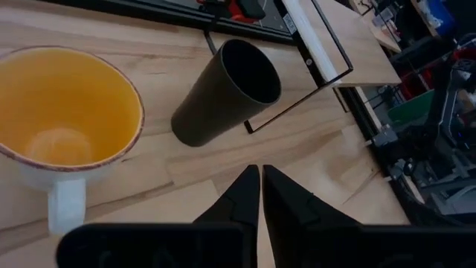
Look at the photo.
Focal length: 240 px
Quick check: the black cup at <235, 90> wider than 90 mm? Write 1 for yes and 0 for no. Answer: 0
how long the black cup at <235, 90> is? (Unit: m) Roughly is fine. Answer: 0.14
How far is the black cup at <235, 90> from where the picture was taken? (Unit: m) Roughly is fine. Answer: 0.21
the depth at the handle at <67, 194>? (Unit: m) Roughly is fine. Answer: 0.14
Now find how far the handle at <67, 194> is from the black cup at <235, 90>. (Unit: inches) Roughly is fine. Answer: 6
